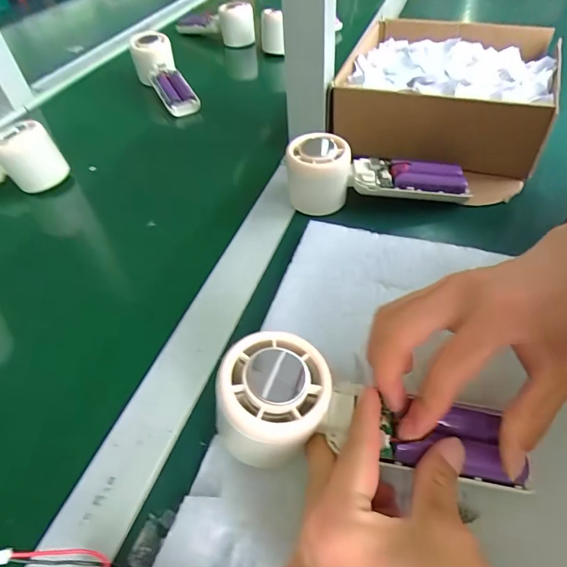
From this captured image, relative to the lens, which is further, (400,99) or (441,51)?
(441,51)

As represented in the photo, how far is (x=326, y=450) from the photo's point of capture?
0.21 m

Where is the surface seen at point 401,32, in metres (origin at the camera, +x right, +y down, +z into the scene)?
(0.143, -0.305, 0.500)

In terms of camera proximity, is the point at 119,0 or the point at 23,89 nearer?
the point at 23,89

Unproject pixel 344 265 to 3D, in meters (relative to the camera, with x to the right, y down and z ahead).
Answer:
(0.048, -0.014, 0.327)

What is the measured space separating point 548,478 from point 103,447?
0.827 ft

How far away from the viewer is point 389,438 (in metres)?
0.21

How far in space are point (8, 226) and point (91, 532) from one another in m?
0.35

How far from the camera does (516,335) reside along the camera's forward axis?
0.601ft

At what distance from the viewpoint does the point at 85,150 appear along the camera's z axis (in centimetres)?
66.3

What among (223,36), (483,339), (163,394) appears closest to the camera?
(483,339)

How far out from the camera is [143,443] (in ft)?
0.82

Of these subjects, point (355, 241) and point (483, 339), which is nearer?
point (483, 339)

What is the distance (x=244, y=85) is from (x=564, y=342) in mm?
659

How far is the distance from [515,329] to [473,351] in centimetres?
2.0

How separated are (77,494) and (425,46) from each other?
518mm

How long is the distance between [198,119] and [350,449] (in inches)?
19.82

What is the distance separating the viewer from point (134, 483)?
0.773ft

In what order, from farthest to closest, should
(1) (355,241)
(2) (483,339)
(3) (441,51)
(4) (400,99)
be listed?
(3) (441,51) > (4) (400,99) > (1) (355,241) > (2) (483,339)

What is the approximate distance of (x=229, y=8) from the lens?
68.2 cm

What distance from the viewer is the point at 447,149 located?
1.346ft

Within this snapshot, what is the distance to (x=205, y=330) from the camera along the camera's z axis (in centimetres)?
30.6

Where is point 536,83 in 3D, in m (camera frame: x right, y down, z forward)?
(0.245, -0.194, 0.398)
